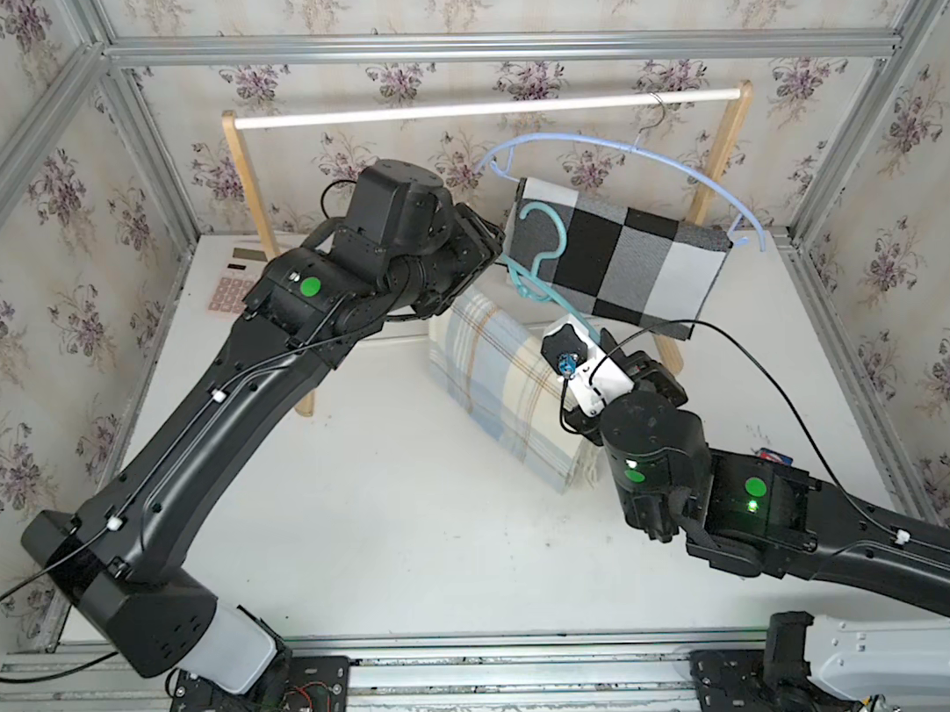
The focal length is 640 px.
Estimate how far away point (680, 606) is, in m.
0.844
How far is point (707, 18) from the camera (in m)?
0.969
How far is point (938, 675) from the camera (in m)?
0.525
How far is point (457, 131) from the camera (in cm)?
111.6
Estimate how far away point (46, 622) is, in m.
0.843
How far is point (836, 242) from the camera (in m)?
1.177
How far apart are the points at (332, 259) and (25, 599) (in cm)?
69.2
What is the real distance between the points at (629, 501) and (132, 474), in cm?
36.4
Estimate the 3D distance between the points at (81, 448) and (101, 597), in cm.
66.2
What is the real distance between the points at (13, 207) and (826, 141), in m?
1.226
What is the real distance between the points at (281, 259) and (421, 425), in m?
0.566
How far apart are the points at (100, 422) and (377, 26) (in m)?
0.741
